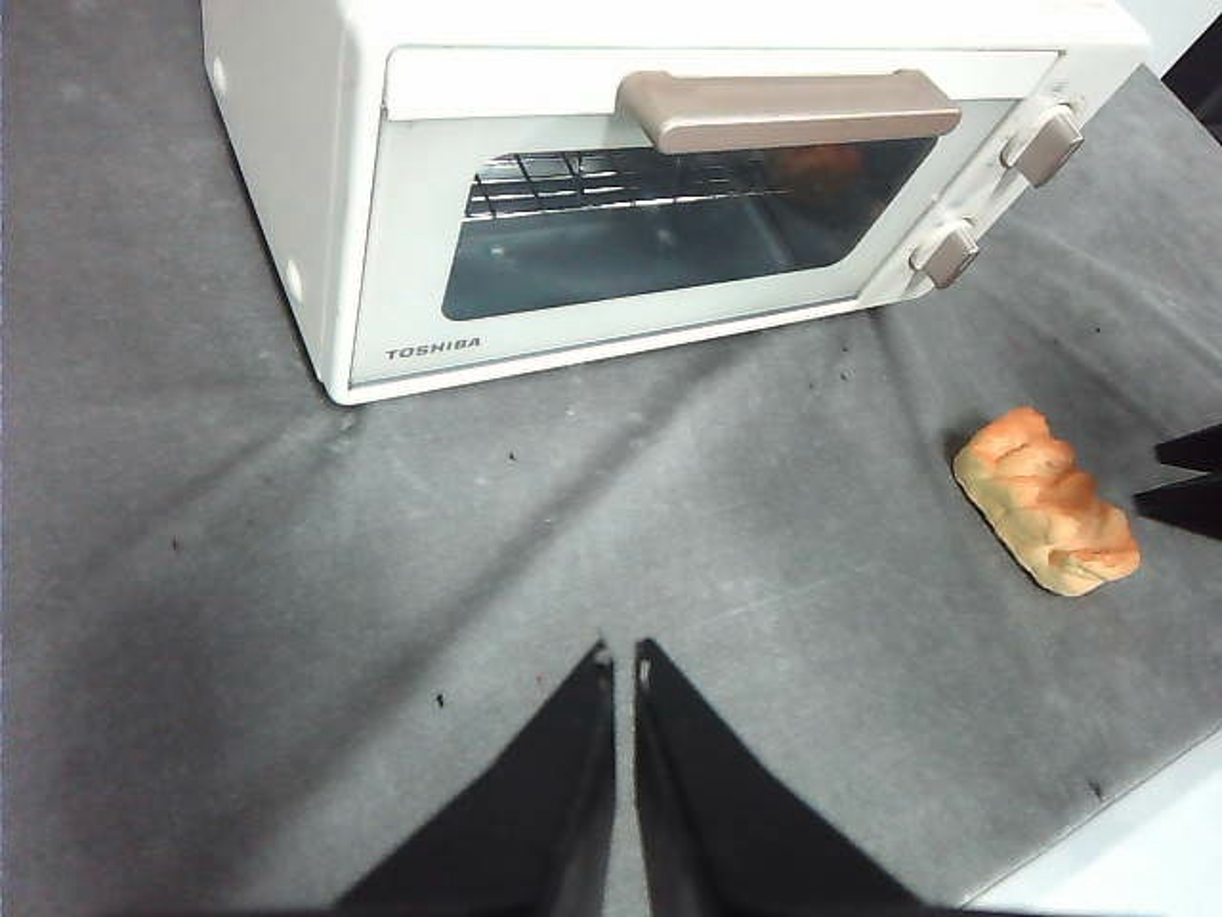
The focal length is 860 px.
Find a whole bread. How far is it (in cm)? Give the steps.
Pixel: (1045, 499)
Endpoints: (980, 428), (1109, 582)
Apparent size = sqrt((1109 - 980)**2 + (582 - 428)**2) = 201 px
Physical size ~ 10.4 cm
Distance = focal length * physical size / apparent size = 860 * 10.4 / 201 = 44.5 cm
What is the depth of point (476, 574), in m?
0.375
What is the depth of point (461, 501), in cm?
39.1
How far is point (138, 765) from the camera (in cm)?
29.7
